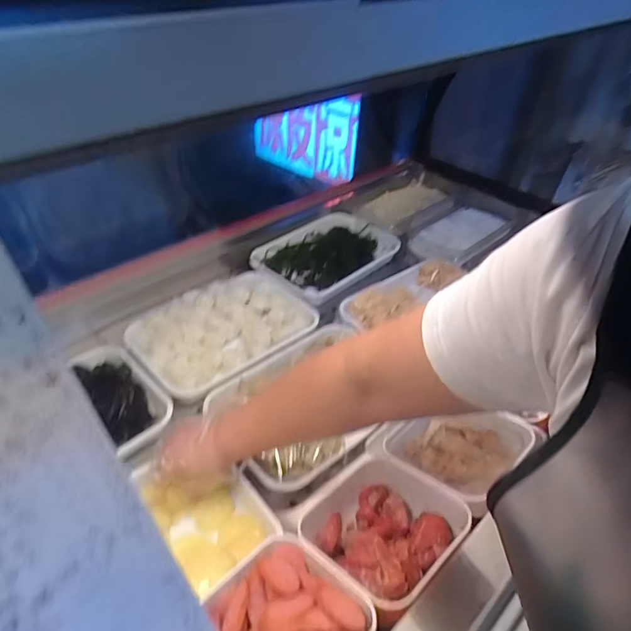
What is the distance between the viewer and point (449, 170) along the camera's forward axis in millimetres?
1366

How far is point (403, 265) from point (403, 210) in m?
0.245

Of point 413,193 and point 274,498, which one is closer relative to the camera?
point 274,498

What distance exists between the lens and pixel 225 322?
0.832 metres

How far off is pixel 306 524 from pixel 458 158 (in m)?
1.157

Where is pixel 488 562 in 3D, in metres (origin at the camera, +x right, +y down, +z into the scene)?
(0.151, 0.215, 0.427)

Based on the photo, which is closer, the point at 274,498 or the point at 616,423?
the point at 616,423

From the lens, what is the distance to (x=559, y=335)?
0.853 ft

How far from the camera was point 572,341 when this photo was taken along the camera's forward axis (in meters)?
0.251

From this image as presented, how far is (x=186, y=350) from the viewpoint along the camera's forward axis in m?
0.779

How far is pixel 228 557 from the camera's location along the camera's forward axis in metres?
0.547

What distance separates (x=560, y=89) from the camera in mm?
1515

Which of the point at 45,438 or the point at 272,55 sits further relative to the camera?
the point at 272,55

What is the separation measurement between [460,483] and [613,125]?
148.5 cm

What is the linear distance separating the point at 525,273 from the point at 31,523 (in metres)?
0.259

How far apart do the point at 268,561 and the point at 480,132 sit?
1.326 meters

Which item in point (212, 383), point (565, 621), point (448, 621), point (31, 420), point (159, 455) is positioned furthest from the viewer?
point (212, 383)

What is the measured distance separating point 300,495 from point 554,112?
148.1 cm

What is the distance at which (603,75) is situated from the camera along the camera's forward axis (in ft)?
4.945

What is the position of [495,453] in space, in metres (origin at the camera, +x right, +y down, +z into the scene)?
(0.222, 0.170, 0.602)

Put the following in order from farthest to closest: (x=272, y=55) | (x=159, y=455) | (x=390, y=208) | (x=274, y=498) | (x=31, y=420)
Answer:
(x=390, y=208)
(x=274, y=498)
(x=159, y=455)
(x=272, y=55)
(x=31, y=420)

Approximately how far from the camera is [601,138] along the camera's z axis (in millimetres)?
1585

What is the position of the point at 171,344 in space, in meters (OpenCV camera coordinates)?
(-0.229, 0.046, 0.781)
